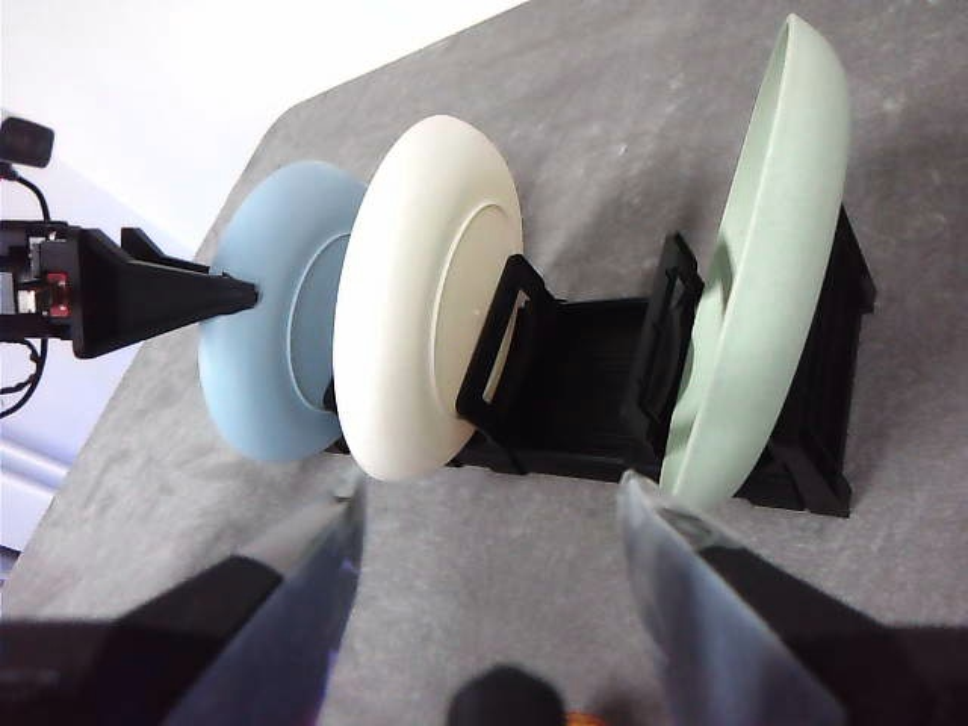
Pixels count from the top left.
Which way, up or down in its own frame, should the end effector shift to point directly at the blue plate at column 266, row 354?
Down.

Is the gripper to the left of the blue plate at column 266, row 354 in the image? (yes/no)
No.

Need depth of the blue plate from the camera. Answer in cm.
38.8 centimeters.

